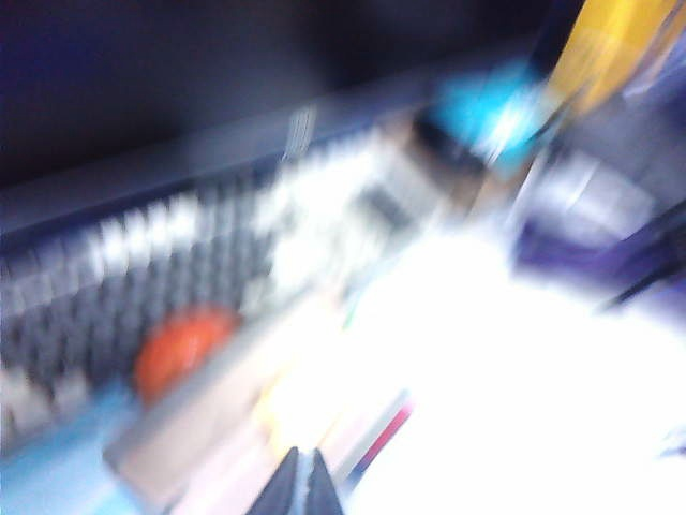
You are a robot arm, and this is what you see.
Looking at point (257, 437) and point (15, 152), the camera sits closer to point (15, 152).
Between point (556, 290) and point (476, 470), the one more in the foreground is point (476, 470).
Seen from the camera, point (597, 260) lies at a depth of 47 cm.
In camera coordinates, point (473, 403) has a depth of 41 cm.
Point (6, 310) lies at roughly 35 cm from the camera.
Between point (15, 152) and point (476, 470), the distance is 36 cm.
